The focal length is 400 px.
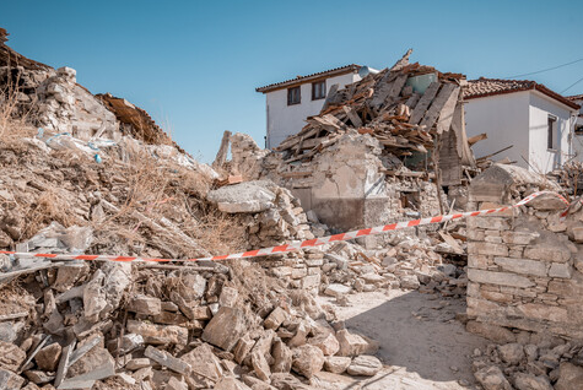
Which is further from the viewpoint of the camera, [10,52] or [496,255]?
[10,52]

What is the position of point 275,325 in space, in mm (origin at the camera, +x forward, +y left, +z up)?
(4292, 175, -1424)

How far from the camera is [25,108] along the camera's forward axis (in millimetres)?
9204

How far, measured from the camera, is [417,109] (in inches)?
536

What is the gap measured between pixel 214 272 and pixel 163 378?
4.10 feet

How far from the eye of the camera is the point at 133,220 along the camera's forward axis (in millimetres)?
4647

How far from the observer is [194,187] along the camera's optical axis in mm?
5890

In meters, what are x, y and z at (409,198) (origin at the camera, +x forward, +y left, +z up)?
(12.53, -3.65, -0.11)

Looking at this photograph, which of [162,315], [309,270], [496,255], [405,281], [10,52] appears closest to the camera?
[162,315]

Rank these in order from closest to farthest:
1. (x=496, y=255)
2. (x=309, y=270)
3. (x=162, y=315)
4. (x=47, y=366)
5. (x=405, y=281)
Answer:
1. (x=47, y=366)
2. (x=162, y=315)
3. (x=496, y=255)
4. (x=309, y=270)
5. (x=405, y=281)

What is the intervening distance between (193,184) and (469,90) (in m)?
16.1

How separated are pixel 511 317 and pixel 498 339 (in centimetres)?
32

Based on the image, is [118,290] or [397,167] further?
[397,167]

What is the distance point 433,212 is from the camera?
13.1m

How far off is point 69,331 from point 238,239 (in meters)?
2.69

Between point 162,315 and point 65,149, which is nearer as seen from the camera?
point 162,315

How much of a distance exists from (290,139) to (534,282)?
9.85m

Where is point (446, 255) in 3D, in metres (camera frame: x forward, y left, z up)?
(8.46, -3.24, -1.28)

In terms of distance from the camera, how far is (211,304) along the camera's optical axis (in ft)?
13.1

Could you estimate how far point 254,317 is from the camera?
4241 mm

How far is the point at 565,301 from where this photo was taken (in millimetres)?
4681

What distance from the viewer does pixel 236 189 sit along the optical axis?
6.07 m

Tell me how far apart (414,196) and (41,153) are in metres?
10.4
